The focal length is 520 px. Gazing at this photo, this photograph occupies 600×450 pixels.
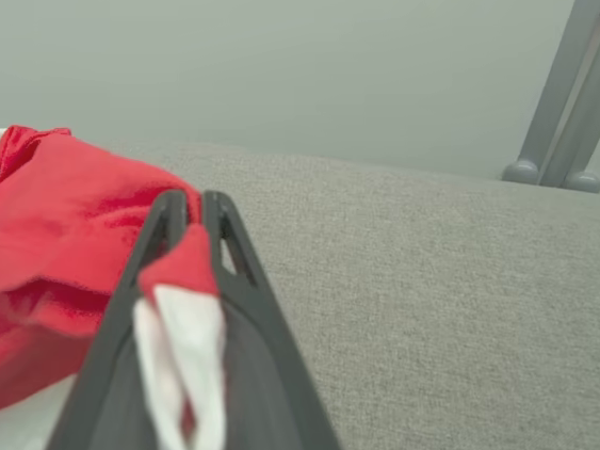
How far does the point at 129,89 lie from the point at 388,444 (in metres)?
0.629

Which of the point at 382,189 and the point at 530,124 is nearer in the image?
the point at 382,189

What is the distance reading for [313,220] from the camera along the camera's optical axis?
34.5cm

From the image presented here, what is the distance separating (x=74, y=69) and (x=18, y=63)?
0.303ft

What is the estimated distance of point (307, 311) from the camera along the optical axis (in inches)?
10.97

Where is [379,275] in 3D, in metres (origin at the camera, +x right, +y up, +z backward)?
(0.042, -0.027, -0.308)

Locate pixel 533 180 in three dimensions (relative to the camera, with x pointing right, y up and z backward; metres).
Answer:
(0.289, 0.059, -0.738)

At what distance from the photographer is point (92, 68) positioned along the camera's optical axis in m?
0.700

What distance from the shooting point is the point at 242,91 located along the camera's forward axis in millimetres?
706

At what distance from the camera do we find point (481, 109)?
0.699 metres

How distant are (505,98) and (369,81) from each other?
6.31 inches

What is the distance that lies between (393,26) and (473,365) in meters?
0.484

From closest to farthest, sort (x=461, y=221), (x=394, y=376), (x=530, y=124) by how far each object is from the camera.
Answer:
(x=394, y=376) < (x=461, y=221) < (x=530, y=124)

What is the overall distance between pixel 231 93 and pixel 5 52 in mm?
350

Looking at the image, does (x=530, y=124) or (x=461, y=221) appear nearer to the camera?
(x=461, y=221)

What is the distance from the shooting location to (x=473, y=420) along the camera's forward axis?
243mm

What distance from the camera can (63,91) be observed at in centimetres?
72.4

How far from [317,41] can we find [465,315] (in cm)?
46.3

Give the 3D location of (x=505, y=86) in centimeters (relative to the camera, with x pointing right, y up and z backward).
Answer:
(24.1, 16.7, -68.0)

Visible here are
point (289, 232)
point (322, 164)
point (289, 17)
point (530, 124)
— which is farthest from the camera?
point (530, 124)

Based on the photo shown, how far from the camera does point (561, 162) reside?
73.0cm

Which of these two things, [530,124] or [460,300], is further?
[530,124]

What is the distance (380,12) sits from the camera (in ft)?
2.086
